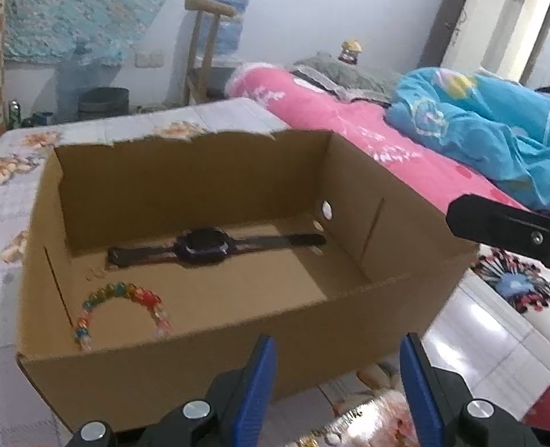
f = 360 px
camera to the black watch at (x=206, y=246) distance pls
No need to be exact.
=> 14 inches
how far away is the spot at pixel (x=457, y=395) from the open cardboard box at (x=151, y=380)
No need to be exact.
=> 5 inches
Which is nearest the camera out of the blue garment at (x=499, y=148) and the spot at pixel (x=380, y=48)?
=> The blue garment at (x=499, y=148)
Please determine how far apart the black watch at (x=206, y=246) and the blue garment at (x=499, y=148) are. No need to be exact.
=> 25 inches
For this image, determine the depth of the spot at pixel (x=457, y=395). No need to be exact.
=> 3 inches
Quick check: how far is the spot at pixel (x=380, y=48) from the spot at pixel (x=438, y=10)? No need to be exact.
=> 28 inches
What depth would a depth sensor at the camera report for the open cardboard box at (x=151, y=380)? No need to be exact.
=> 6 inches
